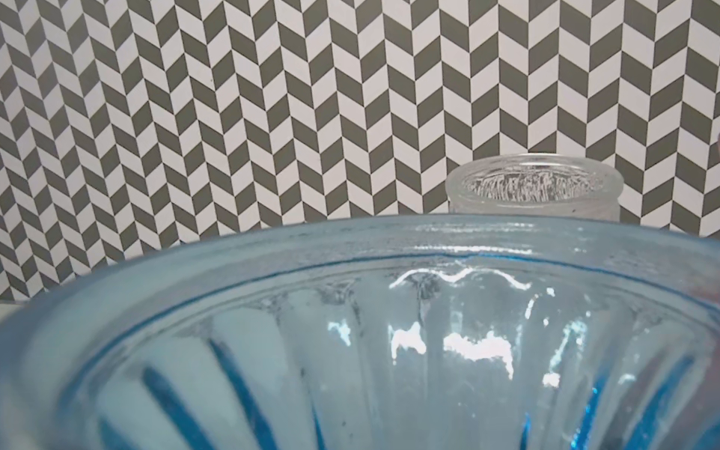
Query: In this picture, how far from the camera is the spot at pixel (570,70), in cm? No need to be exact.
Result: It's roughly 40 cm from the lens.
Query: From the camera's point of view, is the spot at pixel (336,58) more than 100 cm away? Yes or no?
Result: No.
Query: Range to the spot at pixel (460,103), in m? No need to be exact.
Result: About 0.43 m.
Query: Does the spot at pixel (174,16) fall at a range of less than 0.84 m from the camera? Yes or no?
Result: Yes.
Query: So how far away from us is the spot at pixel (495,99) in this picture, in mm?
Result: It's about 418 mm away.
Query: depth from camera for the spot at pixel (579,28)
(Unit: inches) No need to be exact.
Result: That's 15 in.
